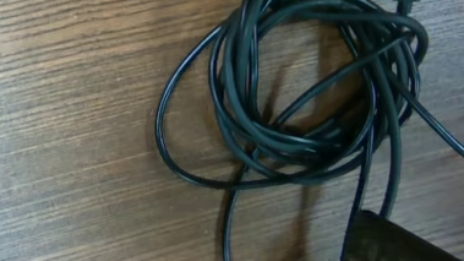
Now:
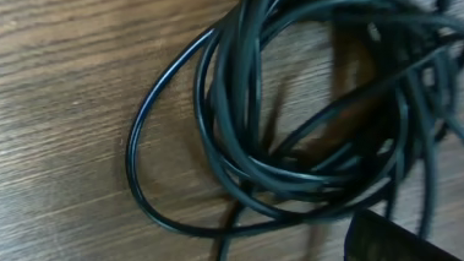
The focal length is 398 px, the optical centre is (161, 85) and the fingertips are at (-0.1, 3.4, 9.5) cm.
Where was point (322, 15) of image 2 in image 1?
[305, 13]
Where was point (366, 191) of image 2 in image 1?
[345, 158]
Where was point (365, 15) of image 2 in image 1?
[338, 14]
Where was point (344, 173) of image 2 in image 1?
[329, 140]
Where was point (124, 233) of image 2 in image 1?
[151, 186]
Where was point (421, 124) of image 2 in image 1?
[387, 103]
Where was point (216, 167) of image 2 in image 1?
[225, 132]
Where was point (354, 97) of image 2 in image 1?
[332, 78]
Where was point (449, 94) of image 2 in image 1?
[411, 80]
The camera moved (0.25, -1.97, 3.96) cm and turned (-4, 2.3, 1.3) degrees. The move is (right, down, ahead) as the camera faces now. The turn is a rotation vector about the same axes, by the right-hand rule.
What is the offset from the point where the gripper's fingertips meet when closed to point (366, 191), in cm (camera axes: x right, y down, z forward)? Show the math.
Same point in image 1: (345, 158)
Lens distortion: small
Corrected for the turn = (345, 158) rotated by (4, -2.3, -1.3) degrees = (326, 125)
Parallax in y = 125 - 191 = -66 px
Pixels from centre = 125 - 85 = 40 px
Depth = (focal length × move down - pixels from centre × move ahead) / parallax = (398 × (-1.97) - 40 × 3.96) / (-66) = (-784.06 - 158.4) / (-66) = -942.46 / (-66) = 14.3 cm
Right of the camera = (x - centre x) × depth / focal length = (366 - 161) × 14.3 / 398 = 7.4 cm
Down from the camera = (y - centre y) × depth / focal length = (191 - 85) × 14.3 / 398 = 3.8 cm
From the fingertips = (right, down, depth) - fingertips = (7.4, 3.8, 14.3) - (-0.1, 3.4, 9.5) = (7.5, 0.4, 4.8) cm
Between the fingers? no
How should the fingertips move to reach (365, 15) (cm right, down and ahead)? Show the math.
Same point in image 1: (338, 14)
Lens distortion: small
Corrected for the turn = (338, 14) rotated by (4, -2.3, -1.3) degrees = (320, -17)
Parallax in x = 320 - 365 = -45 px
Pixels from centre = 320 - 161 = 159 px
Depth = (focal length × move right - pixels from centre × move ahead) / parallax = (398 × 0.25 - 159 × 3.96) / (-45) = (99.5 - 629.64) / (-45) = -530.14 / (-45) = 11.8 cm
Right of the camera = (x - centre x) × depth / focal length = (365 - 161) × 11.8 / 398 = 6.0 cm
Down from the camera = (y - centre y) × depth / focal length = (15 - 85) × 11.8 / 398 = -2.1 cm
From the fingertips = (right, down, depth) - fingertips = (6.0, -2.1, 11.8) - (-0.1, 3.4, 9.5) = (6.1, -5.5, 2.3) cm
Between the fingers? no
